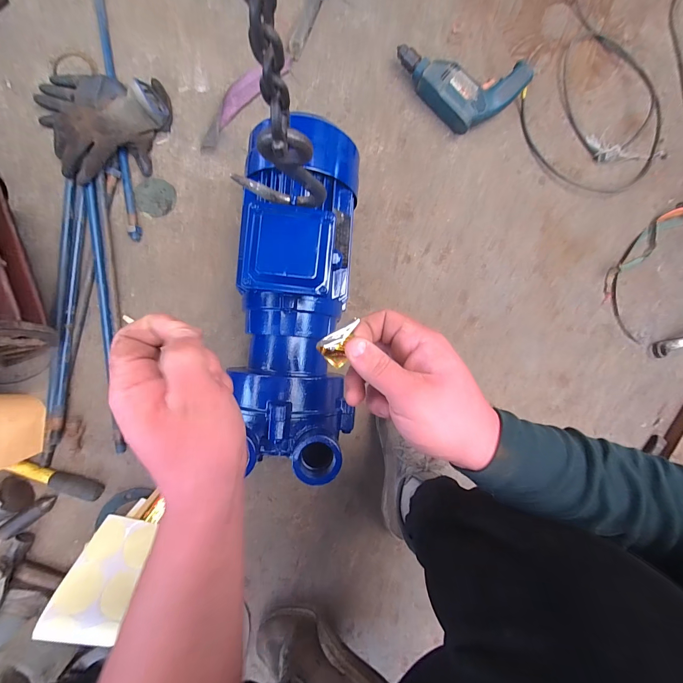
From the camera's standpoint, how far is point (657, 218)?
70.4cm

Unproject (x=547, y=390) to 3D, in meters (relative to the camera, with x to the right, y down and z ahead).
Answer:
(0.444, 0.105, 0.683)

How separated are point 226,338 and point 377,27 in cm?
72.0

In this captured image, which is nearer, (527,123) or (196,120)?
(196,120)

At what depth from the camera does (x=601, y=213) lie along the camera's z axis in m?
0.69

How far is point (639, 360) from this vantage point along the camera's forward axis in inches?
27.64

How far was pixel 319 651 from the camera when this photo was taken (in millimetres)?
545

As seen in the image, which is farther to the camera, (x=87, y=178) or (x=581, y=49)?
(x=581, y=49)

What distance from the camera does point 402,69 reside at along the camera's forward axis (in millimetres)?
669

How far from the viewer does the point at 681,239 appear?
706 millimetres

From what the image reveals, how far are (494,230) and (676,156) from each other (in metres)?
0.47

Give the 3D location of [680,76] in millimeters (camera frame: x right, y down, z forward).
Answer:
(797, -622, 742)

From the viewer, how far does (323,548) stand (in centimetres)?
63.0

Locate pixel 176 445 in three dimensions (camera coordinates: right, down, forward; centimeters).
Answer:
(-10.2, 6.4, 19.5)

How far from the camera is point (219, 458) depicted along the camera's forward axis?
0.21 metres

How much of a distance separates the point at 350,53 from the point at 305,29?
0.10 metres

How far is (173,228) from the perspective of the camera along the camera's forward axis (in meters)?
0.62

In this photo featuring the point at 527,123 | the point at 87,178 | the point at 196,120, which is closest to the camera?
the point at 87,178

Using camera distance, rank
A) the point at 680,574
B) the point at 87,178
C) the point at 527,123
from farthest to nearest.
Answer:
the point at 527,123, the point at 87,178, the point at 680,574

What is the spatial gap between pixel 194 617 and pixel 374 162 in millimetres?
733

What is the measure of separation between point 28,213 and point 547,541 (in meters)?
0.90

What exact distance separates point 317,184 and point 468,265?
1.394ft
